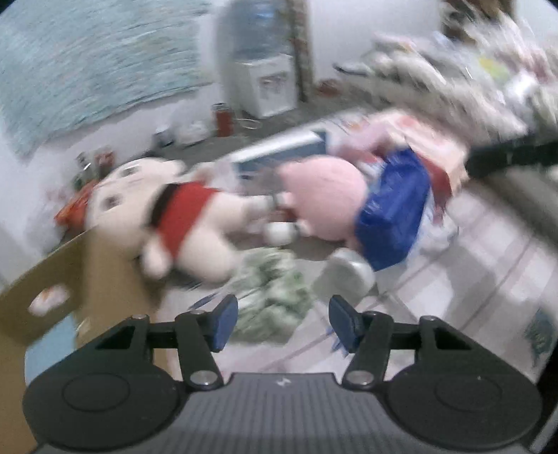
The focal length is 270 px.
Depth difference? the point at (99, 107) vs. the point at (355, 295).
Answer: Roughly 0.91 m
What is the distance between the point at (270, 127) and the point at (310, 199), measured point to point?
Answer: Roughly 1.33 m
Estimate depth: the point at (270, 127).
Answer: Roughly 1.48 m
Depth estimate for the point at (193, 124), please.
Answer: Roughly 1.48 m
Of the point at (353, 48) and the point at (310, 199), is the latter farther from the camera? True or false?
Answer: False
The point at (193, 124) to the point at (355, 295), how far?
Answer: Roughly 1.53 m
